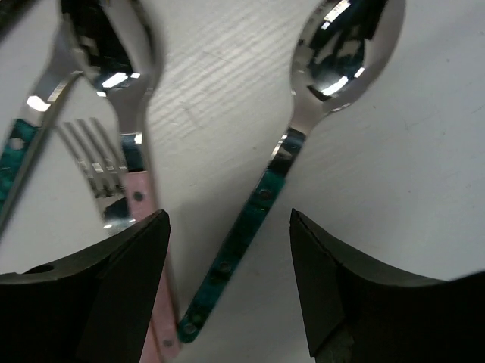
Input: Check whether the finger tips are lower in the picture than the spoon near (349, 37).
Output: yes
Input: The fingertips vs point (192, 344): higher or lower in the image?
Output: higher
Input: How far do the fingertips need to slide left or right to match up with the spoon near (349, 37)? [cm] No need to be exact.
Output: 6 cm to the right
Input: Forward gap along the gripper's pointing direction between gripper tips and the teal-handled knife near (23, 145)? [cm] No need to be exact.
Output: approx. 3 cm
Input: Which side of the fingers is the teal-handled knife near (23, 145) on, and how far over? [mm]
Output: 109 mm to the left
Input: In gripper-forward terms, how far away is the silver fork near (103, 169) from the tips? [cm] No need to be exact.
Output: approx. 3 cm
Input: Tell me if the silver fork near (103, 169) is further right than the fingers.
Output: no
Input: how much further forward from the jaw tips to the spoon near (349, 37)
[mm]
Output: approx. 65 mm
